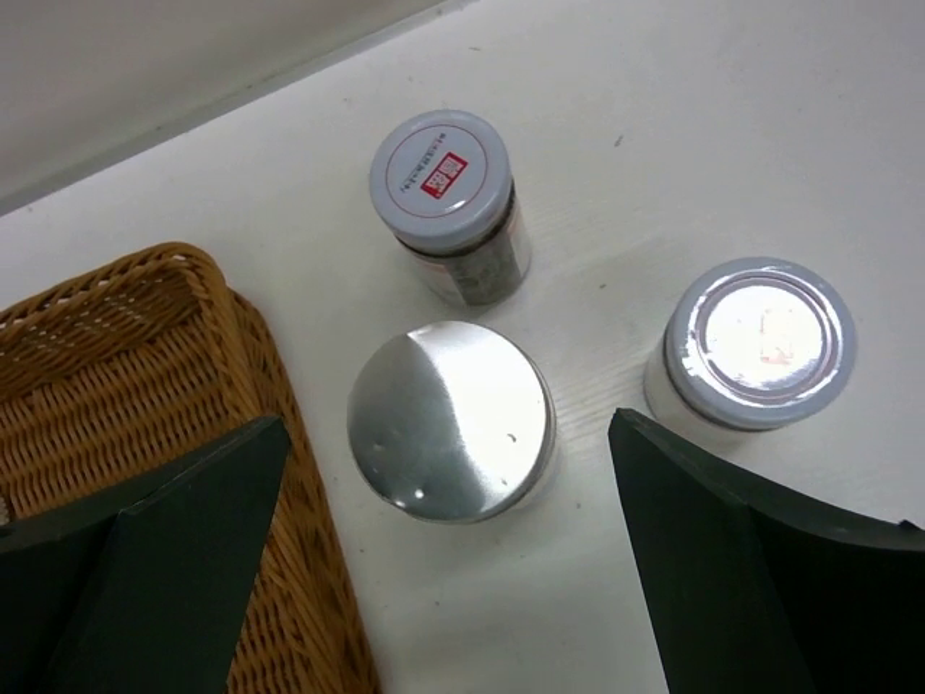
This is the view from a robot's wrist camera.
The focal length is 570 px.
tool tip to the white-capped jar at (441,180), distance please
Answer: Something like 12.9 centimetres.
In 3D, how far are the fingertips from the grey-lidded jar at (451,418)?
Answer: approx 0.9 centimetres
